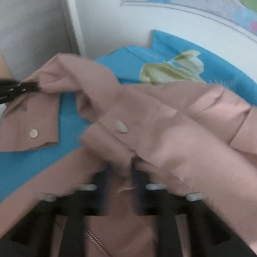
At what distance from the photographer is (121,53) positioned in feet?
1.076

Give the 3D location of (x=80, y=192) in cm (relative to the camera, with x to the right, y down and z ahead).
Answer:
(-2.8, 3.8, 6.8)

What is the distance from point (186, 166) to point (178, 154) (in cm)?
1.4

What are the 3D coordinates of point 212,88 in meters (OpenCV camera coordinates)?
(0.123, -0.057, 0.156)

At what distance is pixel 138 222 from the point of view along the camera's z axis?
0.116 m

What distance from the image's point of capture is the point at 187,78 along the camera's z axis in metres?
0.256

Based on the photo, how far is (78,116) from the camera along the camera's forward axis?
0.209 meters

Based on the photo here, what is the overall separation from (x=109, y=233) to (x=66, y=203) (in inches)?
3.37

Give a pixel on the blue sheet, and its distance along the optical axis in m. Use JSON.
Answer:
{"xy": [30, 162], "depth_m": 0.160}

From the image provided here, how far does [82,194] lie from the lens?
67mm

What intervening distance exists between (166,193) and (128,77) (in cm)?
23.9

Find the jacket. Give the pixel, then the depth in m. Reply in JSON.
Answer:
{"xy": [183, 130], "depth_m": 0.113}

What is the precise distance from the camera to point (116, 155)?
109 millimetres

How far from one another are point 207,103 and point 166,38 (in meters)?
0.324

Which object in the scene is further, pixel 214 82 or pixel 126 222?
pixel 214 82

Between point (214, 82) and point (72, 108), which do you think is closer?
point (72, 108)

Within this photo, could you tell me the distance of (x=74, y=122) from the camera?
0.665ft

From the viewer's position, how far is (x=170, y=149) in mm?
109

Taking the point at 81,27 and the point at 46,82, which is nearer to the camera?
the point at 46,82
